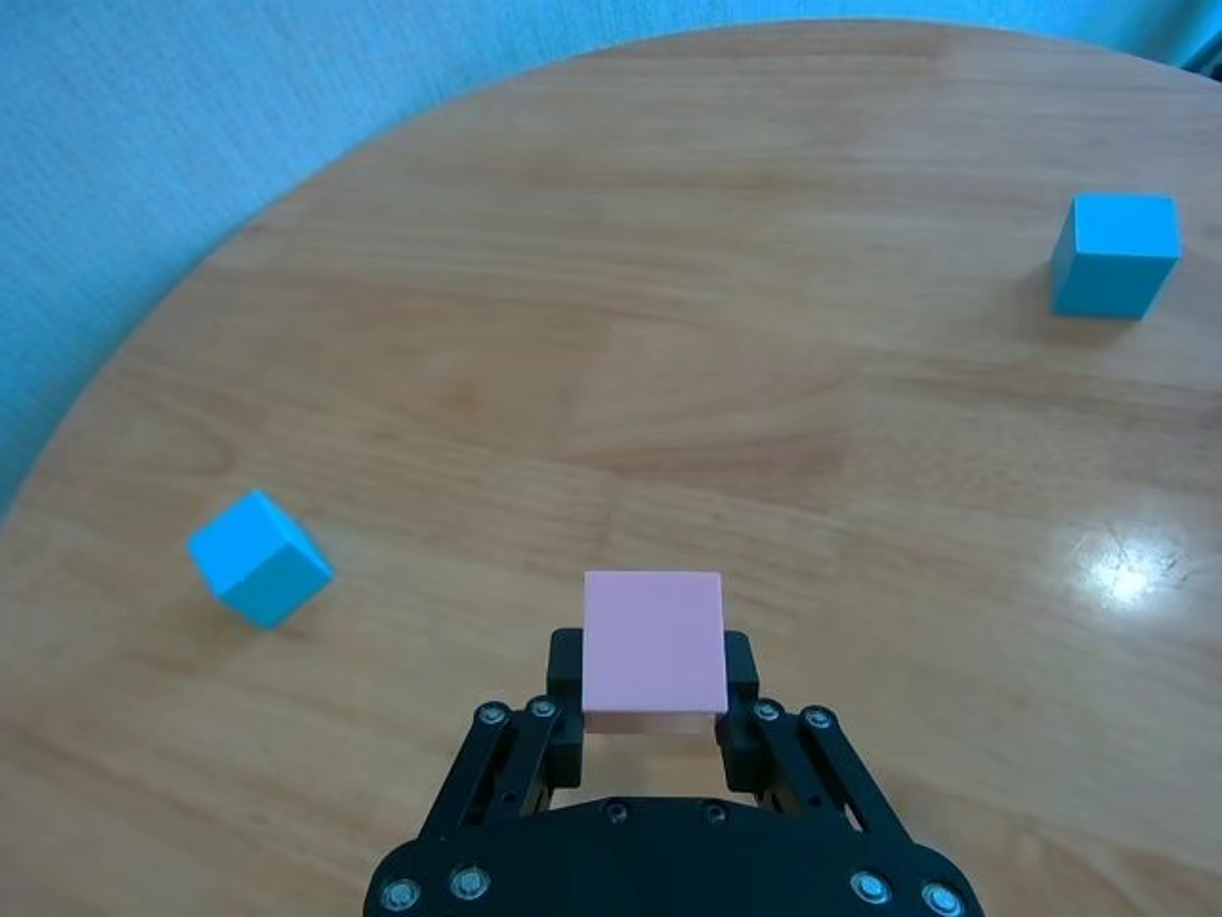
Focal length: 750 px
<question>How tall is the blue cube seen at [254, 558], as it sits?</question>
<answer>3.1 cm</answer>
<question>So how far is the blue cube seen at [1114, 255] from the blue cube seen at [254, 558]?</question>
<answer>30.6 cm</answer>
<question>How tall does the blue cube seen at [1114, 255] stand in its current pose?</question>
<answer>3.0 cm</answer>
